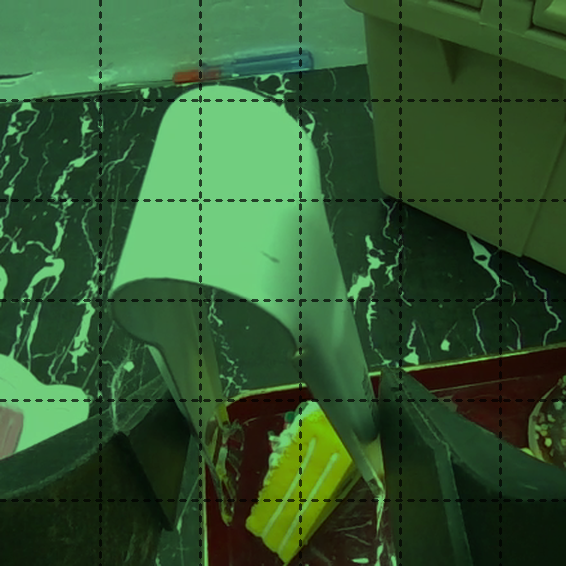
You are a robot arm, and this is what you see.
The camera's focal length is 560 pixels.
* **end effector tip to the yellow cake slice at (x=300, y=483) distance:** 13 cm.
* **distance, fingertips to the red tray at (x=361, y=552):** 16 cm.
